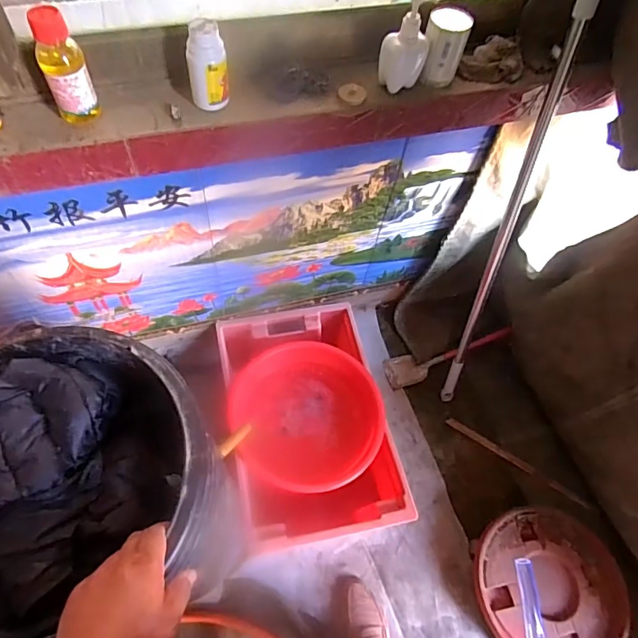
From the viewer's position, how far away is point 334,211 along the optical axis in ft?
3.29

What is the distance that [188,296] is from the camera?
1102mm

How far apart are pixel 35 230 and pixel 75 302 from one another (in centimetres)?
22.9

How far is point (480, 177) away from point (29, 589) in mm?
1016

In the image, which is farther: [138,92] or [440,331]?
[440,331]

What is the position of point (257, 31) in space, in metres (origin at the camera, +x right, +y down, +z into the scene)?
(-0.090, -0.419, 0.679)

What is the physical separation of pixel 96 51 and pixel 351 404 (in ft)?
3.05

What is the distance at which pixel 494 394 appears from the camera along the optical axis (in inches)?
53.47

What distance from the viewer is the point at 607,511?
1.16m

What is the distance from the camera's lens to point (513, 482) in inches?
48.97

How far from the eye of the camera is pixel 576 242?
3.432 feet

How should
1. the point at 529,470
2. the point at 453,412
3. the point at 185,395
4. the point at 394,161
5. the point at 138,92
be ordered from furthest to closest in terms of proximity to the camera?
the point at 453,412 > the point at 529,470 > the point at 394,161 > the point at 138,92 > the point at 185,395

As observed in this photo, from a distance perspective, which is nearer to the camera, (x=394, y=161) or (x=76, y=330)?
(x=76, y=330)

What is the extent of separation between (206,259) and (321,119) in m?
0.41

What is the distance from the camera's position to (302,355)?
3.957ft

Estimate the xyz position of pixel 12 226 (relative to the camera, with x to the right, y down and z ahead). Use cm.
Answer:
(-52.4, -15.8, 77.9)

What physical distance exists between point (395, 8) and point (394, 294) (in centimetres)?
77.3

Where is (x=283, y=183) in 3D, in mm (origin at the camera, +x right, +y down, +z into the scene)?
(-69, -261, 899)

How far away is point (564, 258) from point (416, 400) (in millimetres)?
556

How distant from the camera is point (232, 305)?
3.854 ft

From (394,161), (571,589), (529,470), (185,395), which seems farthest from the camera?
(529,470)

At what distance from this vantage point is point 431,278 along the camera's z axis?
1.33 meters
